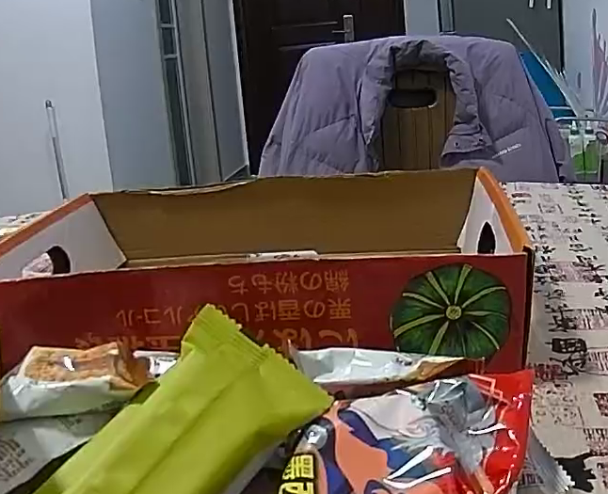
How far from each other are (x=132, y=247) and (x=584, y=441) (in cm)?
41.8

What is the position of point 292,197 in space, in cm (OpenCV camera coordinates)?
(-0.9, -4.0, 55.9)

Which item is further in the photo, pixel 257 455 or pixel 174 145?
pixel 174 145

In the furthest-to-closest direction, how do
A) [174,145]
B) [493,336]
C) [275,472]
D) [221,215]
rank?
[174,145] > [221,215] > [493,336] > [275,472]

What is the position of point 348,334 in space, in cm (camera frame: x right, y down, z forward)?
(2.2, 4.3, 34.4)

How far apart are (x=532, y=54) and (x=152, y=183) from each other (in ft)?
6.34

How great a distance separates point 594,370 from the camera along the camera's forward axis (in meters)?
0.35

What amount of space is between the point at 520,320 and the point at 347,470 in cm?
15.2

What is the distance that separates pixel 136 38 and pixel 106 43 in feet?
1.15

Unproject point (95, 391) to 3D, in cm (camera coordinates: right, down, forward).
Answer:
(-7.6, 5.1, 24.5)

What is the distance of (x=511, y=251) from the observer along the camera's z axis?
0.35 meters

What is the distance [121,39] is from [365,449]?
3.22 metres

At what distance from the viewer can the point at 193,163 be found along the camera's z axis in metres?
4.13

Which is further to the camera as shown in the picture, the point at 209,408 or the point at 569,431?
the point at 569,431

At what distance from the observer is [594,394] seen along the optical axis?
325 mm

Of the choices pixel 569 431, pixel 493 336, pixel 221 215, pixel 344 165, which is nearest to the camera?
pixel 569 431

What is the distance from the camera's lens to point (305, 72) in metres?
1.41

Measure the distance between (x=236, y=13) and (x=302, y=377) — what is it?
4944 millimetres

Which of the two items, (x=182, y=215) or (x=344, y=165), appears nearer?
(x=182, y=215)

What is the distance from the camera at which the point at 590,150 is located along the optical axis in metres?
2.00

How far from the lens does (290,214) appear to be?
564mm

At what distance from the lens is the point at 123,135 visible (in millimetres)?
3174

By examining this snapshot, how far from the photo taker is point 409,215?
550 millimetres
